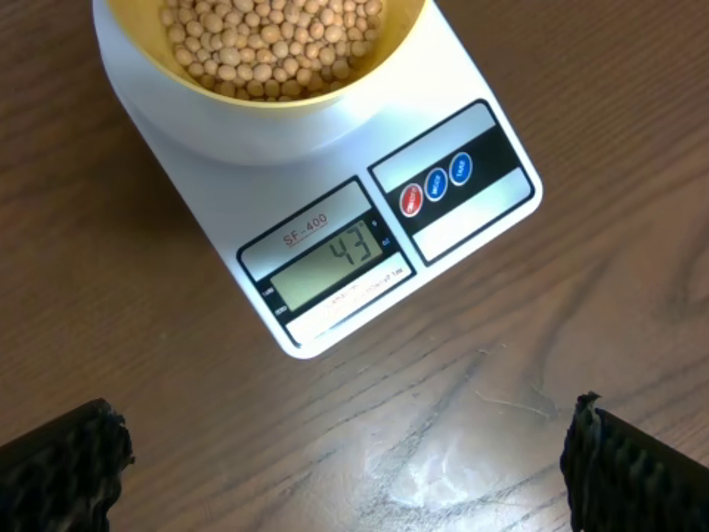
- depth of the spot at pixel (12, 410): 0.228 m
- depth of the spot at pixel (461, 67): 0.231 m
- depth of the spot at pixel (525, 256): 0.254 m
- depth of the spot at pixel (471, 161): 0.233 m
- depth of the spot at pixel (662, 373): 0.259 m
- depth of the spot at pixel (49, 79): 0.236 m
